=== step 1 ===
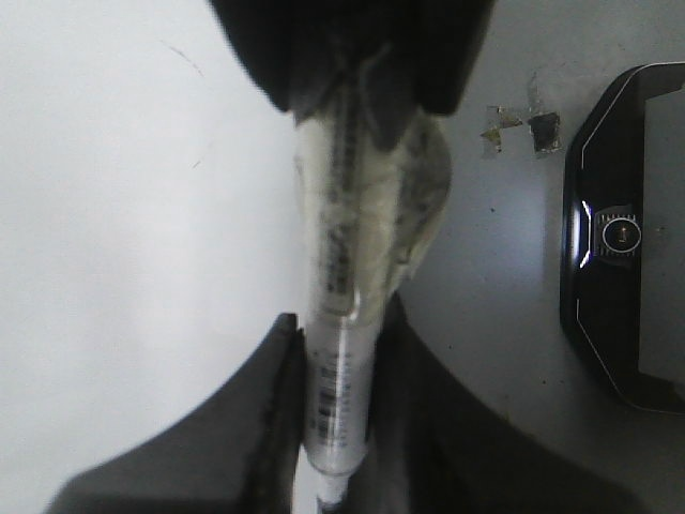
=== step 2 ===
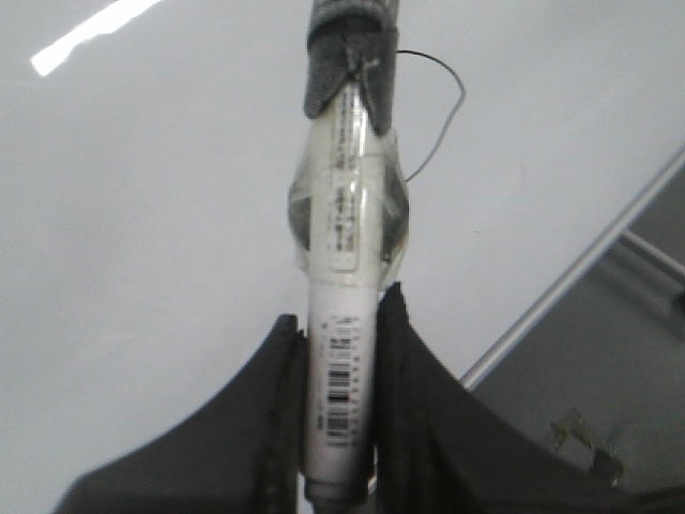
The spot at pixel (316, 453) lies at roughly 10.2 cm from the camera.
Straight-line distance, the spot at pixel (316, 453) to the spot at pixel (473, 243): 31.7 cm.
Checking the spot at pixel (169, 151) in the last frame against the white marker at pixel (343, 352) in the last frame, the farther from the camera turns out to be the spot at pixel (169, 151) in the last frame.
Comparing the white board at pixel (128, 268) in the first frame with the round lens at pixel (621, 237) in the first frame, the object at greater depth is the round lens.
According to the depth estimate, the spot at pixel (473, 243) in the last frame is 40.0 cm from the camera.
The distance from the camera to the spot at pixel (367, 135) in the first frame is 7.8 cm.
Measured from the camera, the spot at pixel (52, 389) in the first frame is 25.5 cm away.
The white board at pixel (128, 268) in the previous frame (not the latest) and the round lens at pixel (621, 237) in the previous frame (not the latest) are 70.6 cm apart.
